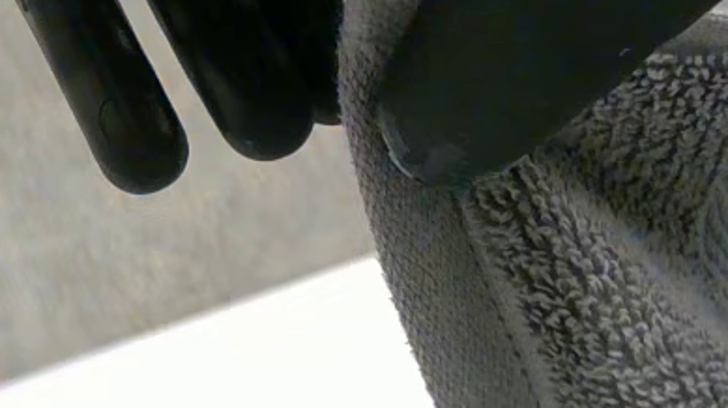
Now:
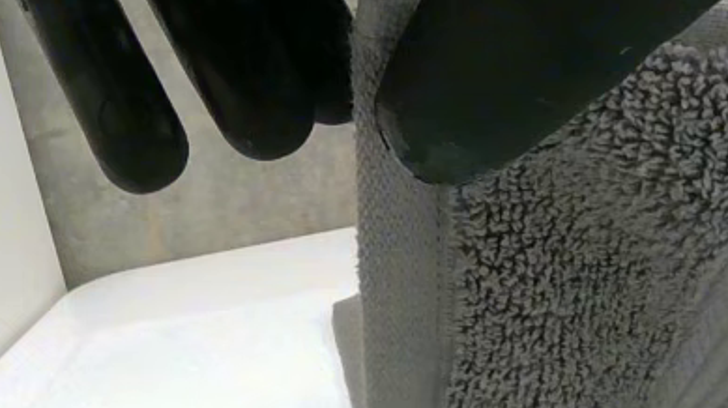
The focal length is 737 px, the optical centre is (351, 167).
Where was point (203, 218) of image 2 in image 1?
[33, 336]
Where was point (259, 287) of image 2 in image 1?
[93, 406]
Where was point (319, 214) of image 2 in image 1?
[145, 316]
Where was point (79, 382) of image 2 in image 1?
out of view
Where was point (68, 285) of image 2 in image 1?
out of view
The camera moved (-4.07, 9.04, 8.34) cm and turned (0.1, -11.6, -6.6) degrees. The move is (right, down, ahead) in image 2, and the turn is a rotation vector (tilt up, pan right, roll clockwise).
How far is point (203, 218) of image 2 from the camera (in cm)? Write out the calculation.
Same point in image 1: (33, 336)
Lens distortion: small
Without the rotation = (33, 336) rotated by (-0.1, 11.6, 6.6) degrees = (182, 299)
Disparity in y = 299 - 218 = 81 px
Pixels from centre = 299 - 167 = 132 px
Depth = (focal length * move down - pixels from centre * move ahead) / disparity = (737 * 9.04 - 132 * 8.34) / 81 = (6662.48 - 1100.88) / 81 = 5561.6 / 81 = 68.7 cm
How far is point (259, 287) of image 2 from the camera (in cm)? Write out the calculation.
Same point in image 1: (93, 406)
Lens distortion: small
Without the rotation = (93, 406) rotated by (-0.1, 11.6, 6.6) degrees = (227, 374)
Disparity in y = 374 - 287 = 87 px
Pixels from centre = 374 - 167 = 207 px
Depth = (focal length * move down - pixels from centre * move ahead) / disparity = (737 * 9.04 - 207 * 8.34) / 87 = (6662.48 - 1726.38) / 87 = 4936.1 / 87 = 56.7 cm
